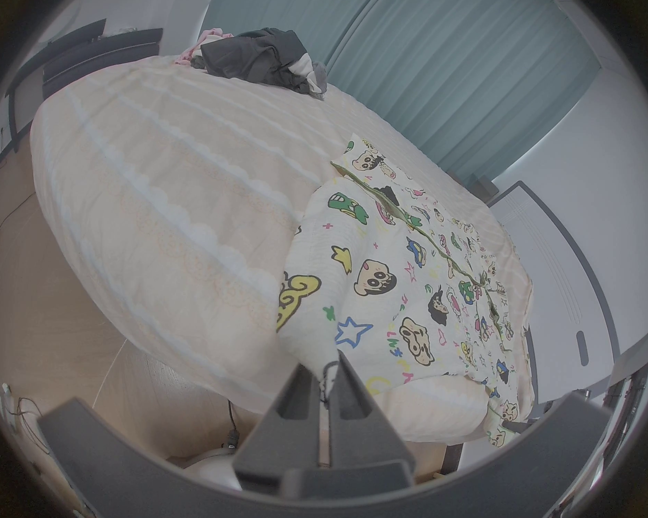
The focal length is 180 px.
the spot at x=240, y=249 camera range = 0.131 m.
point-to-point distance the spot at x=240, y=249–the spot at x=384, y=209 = 0.184 m.
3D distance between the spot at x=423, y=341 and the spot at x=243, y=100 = 0.486 m.
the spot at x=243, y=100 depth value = 0.259 m.
